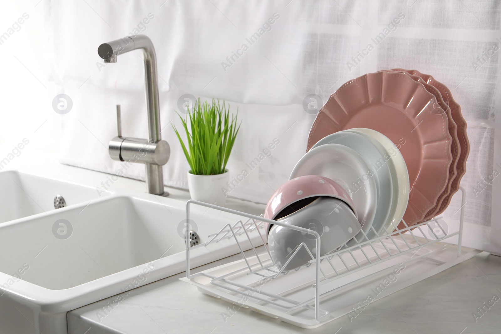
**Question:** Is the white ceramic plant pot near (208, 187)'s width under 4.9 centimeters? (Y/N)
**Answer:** N

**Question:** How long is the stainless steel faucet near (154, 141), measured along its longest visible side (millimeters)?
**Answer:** Approximately 335 millimeters

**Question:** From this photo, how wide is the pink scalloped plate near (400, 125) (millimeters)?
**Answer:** Approximately 235 millimeters

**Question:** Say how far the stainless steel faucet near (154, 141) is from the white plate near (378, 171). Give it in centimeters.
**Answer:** Approximately 56.5 centimeters

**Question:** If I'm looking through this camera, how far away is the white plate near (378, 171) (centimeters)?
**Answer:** Approximately 123.9 centimeters

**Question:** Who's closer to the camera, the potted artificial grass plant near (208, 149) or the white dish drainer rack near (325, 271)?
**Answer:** The white dish drainer rack

